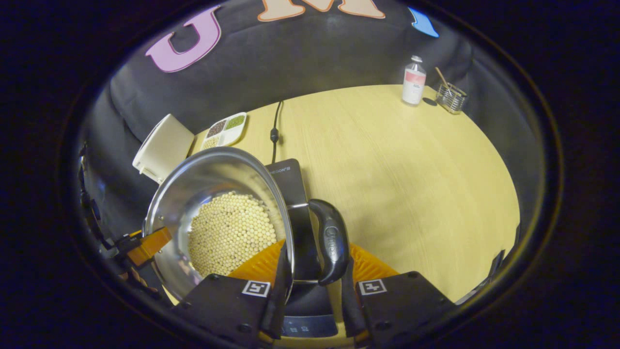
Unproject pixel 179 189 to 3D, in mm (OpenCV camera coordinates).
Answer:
(-216, 21, 190)

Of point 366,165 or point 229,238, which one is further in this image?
point 366,165

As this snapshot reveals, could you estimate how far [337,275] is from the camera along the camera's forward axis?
0.094 m

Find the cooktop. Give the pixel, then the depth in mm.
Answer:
[290, 184], 212 mm

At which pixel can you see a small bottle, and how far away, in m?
(414, 80), 0.263 m

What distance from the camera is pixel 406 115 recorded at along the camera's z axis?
0.332 metres

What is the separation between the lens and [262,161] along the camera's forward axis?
31.8 centimetres

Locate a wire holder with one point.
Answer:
(450,97)

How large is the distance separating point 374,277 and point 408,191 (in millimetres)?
209

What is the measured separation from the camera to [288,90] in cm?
41.2

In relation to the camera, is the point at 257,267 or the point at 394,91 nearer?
the point at 257,267

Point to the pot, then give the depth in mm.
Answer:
[208,174], 197 mm

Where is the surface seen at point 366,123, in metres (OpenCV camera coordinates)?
(0.132, -0.149, 0.333)

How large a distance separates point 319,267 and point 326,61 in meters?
0.531

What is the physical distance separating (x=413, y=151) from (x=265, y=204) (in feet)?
0.994

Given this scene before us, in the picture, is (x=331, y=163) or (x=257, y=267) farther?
(x=331, y=163)

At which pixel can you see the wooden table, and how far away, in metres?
[411, 184], 0.237 metres

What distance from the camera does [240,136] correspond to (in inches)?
14.96

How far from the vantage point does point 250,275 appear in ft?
0.254

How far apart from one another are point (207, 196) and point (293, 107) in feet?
1.159

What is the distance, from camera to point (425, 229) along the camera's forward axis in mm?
191

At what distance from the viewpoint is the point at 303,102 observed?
42.0cm
